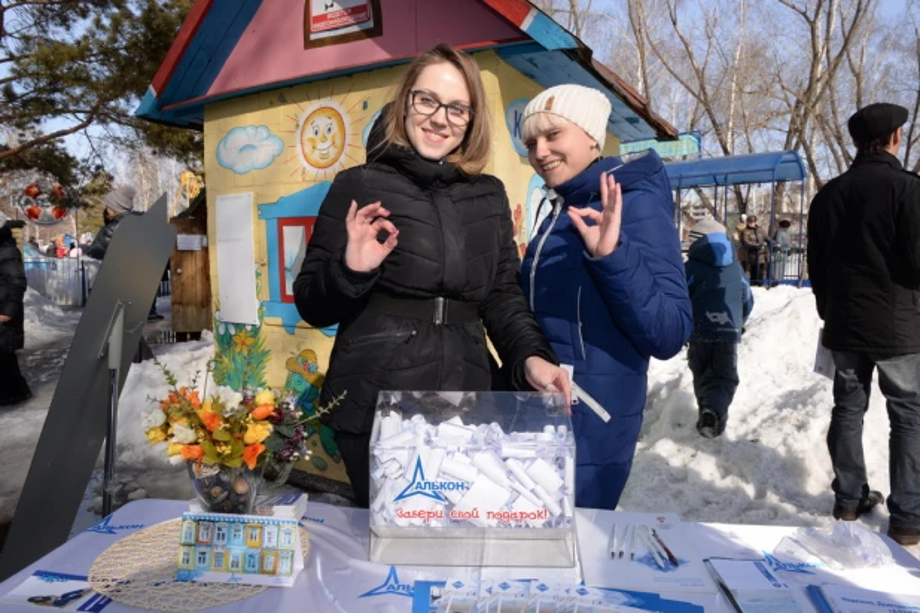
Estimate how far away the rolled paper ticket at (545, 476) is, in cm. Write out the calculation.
Edge pixels: (530, 463), (561, 488)
Real size ≈ 8.3 cm
Size in pixels = √((561 - 530)² + (488 - 463)²) = 40 px
Focal length ≈ 660 px
Depth = focal length · real size / size in pixels = 660 · 8.3 / 40 = 137.0 cm
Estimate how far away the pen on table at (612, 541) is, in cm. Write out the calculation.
Edge pixels: (612, 523), (612, 559)
Real size ≈ 8.3 cm
Size in pixels = 559 - 523 = 36 px
Depth = focal length · real size / size in pixels = 660 · 8.3 / 36 = 152.2 cm
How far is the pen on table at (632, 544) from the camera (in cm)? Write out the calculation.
Edge pixels: (634, 523), (630, 560)
Real size ≈ 8.7 cm
Size in pixels = √((634 - 630)² + (560 - 523)²) = 37 px
Depth = focal length · real size / size in pixels = 660 · 8.7 / 37 = 155.2 cm
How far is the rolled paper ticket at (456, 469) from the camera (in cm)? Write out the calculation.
Edge pixels: (441, 462), (477, 477)
Real size ≈ 8.0 cm
Size in pixels = √((477 - 441)² + (477 - 462)²) = 39 px
Depth = focal length · real size / size in pixels = 660 · 8.0 / 39 = 135.4 cm
